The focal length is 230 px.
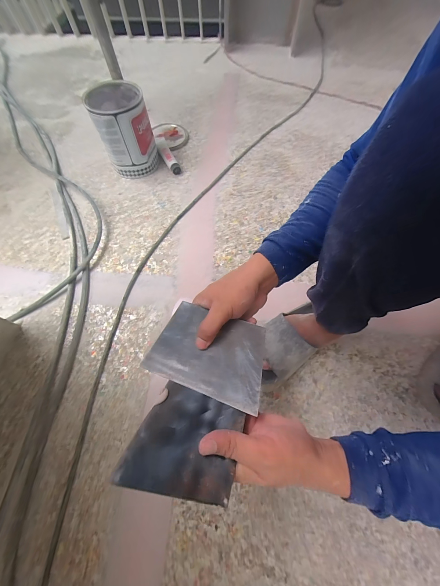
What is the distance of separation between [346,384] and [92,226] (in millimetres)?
817

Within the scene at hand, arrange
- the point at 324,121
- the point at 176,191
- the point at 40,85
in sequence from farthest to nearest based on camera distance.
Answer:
the point at 40,85
the point at 324,121
the point at 176,191

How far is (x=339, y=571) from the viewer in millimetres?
384

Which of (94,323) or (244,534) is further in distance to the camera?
(94,323)

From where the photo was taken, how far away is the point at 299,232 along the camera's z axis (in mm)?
301

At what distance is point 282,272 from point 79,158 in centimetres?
94.1

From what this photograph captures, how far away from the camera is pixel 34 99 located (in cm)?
99.0

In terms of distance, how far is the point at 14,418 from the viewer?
1.587ft

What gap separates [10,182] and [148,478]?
3.420 ft

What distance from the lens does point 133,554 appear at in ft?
1.28

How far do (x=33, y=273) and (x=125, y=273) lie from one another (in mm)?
259

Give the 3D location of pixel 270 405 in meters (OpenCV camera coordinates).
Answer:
(0.111, 0.246, 0.495)

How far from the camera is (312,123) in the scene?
91.3 centimetres

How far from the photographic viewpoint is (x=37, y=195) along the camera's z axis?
0.75m

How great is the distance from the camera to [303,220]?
30.8cm

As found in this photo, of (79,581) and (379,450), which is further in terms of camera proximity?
(79,581)

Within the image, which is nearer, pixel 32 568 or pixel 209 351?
pixel 209 351

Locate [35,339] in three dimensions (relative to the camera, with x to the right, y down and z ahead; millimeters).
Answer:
(-452, 113, 557)

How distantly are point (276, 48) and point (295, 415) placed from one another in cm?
166.7

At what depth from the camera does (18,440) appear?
0.46 m

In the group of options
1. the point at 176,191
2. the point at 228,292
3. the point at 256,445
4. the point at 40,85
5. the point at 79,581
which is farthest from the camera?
the point at 40,85

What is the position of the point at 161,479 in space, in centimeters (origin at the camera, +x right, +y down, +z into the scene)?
(-4.8, 15.4, 18.7)

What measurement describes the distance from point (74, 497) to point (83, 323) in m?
0.35
